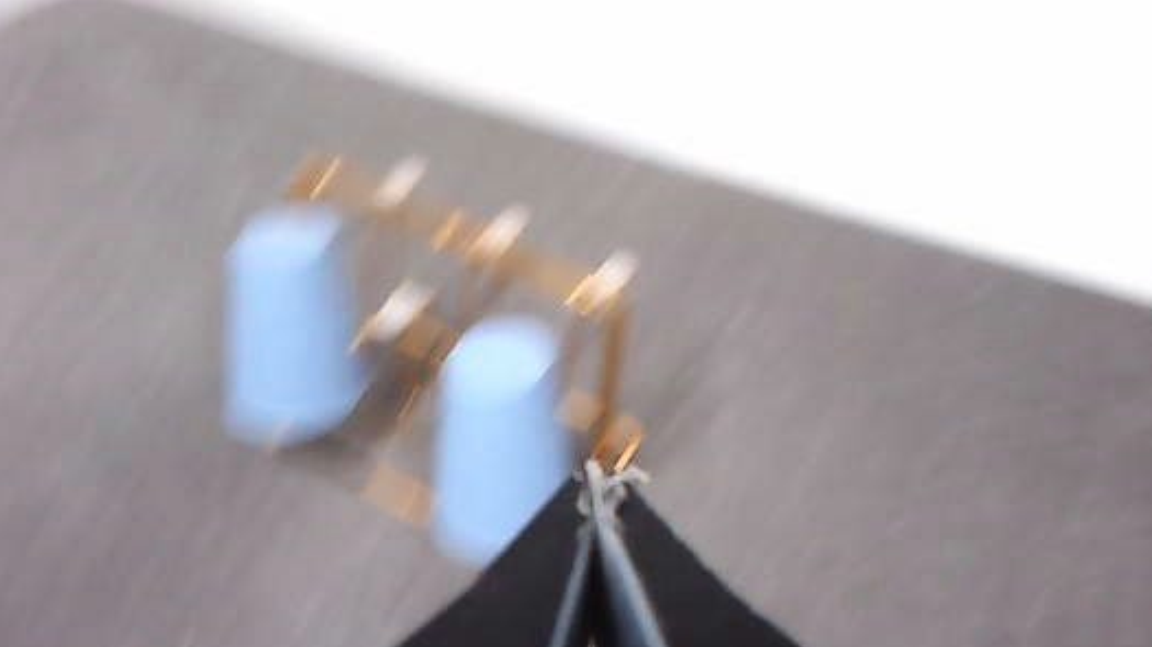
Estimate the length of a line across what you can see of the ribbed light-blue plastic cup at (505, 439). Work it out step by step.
Physical span ≈ 7.6 cm
Edge pixels: (435, 439), (571, 439)
Span in the image = 571 − 435 = 136 px
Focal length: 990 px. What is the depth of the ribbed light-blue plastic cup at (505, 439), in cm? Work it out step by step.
Distance from the camera = focal length × physical span ÷ span in the image = 990 × 7.6 ÷ 136 = 55.3 cm
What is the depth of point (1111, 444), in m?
0.716
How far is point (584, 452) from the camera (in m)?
0.669
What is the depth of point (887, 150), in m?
0.867
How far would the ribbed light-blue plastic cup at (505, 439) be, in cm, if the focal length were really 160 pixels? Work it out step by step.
Distance from the camera = focal length × physical span ÷ span in the image = 160 × 7.6 ÷ 136 = 8.9 cm
